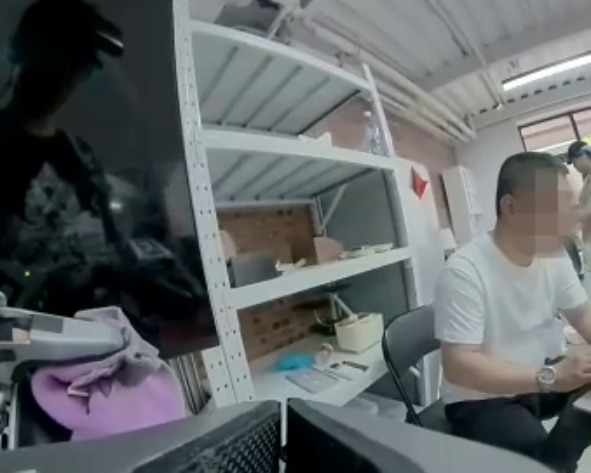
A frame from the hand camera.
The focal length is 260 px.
the spot at (272,191) range from camera: 1.4 m.
depth diff the spot at (431,238) - the spot at (145,241): 1.3 m.
the spot at (298,320) depth from viewpoint: 1.6 m.
range the spot at (431,238) to the spot at (272,191): 1.0 m.
